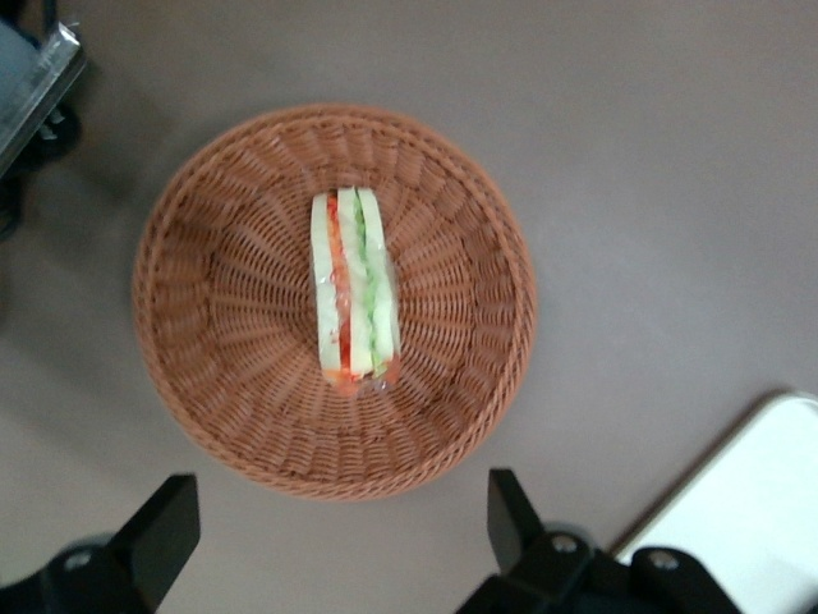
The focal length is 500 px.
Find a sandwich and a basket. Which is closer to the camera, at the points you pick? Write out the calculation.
Sandwich: at (353, 289), depth ≈ 30.7 cm
Basket: at (231, 384), depth ≈ 39.5 cm
Compare the depths: 30.7 < 39.5
Closer: sandwich
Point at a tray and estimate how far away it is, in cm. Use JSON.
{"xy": [756, 512], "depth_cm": 44.7}
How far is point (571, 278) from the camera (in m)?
0.41
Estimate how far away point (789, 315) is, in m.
0.42
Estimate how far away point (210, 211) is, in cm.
36.7
